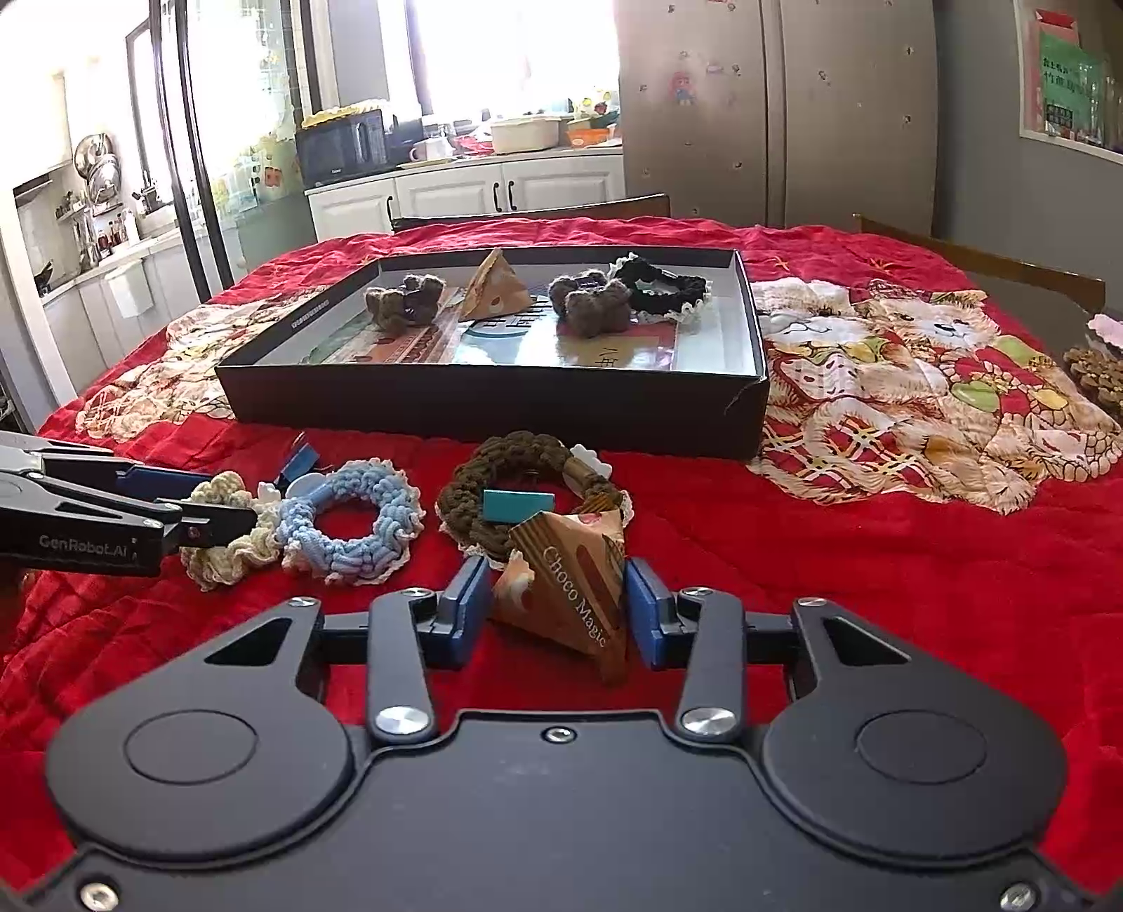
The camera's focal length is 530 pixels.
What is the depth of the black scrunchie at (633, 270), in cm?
36.7
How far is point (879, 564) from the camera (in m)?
0.163
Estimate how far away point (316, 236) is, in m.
2.088
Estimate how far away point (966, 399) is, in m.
0.247
